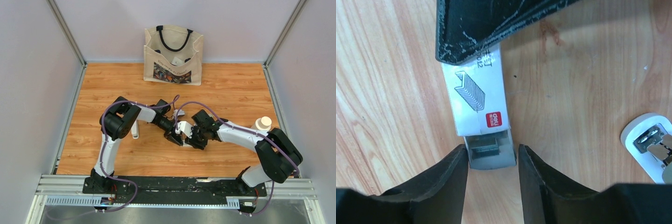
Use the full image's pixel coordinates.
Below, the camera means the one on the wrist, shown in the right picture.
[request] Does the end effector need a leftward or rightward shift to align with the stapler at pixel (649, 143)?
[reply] right
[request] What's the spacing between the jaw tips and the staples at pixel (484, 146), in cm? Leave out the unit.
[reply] 1.3
